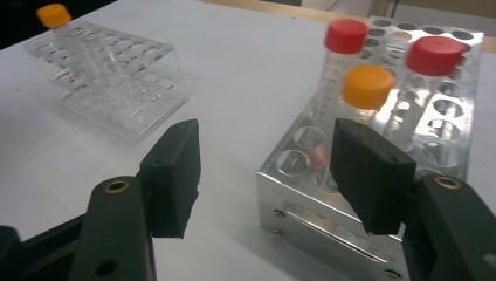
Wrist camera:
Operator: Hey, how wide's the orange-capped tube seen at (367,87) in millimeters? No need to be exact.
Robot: 19
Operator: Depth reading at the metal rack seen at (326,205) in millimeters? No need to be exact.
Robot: 134
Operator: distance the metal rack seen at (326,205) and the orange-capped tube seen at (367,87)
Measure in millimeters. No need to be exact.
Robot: 63
